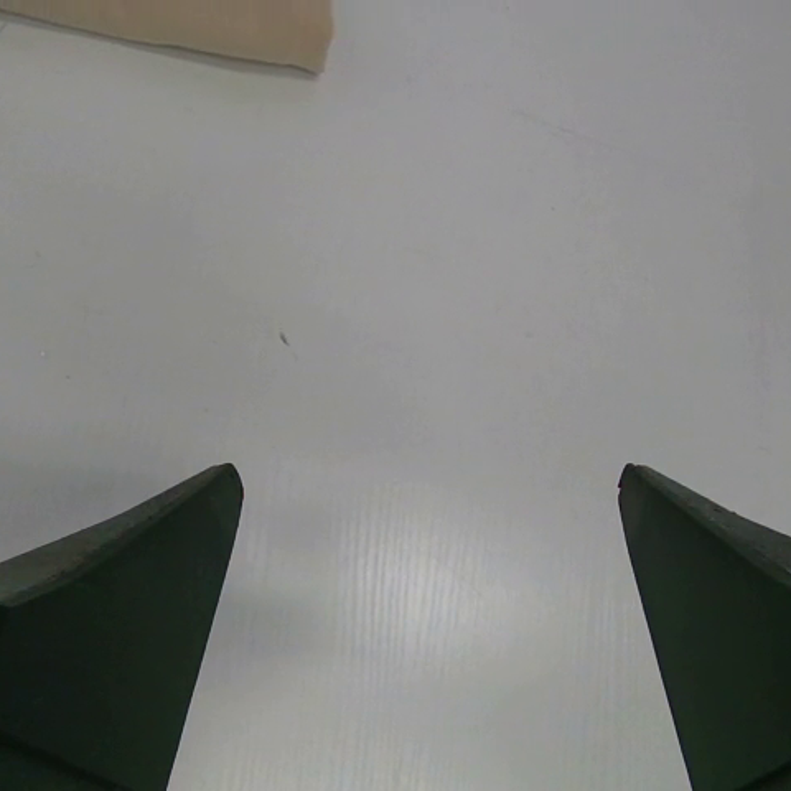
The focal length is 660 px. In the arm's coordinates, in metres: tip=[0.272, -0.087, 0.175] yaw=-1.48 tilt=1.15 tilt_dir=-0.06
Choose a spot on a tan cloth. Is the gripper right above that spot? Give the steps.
Tan cloth: at (274, 32)
Where the gripper would land: (306, 535)
Offset right in the picture ≈ -0.030 m
Offset up in the picture ≈ 0.245 m
Picture right, in the arm's axes = (cos(yaw), sin(yaw)) = (cos(-1.48), sin(-1.48)) = (0.091, -0.996)
Picture up, in the arm's axes = (-sin(yaw), cos(yaw)) = (0.996, 0.091)
Move = offset right × picture right + offset up × picture up = -0.030 × (0.091, -0.996) + 0.245 × (0.996, 0.091) = (0.241, 0.052) m
New position = tip + move = (0.272, -0.087) + (0.241, 0.052) = (0.513, -0.035) m
Distance to move = √(0.241² + 0.052²) = 0.247 m
Lined up (within 0.02 m)? 0.247 ≥ 0.02, so no
